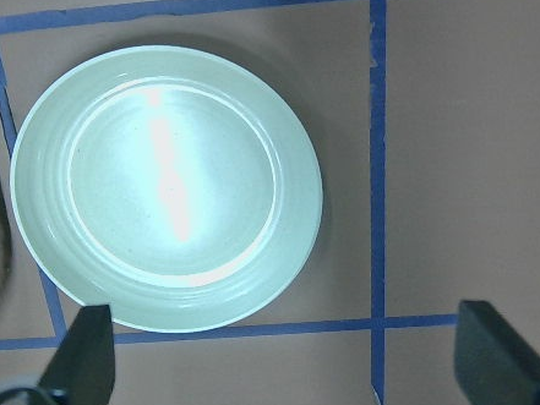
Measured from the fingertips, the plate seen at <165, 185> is 9.1 inches away.
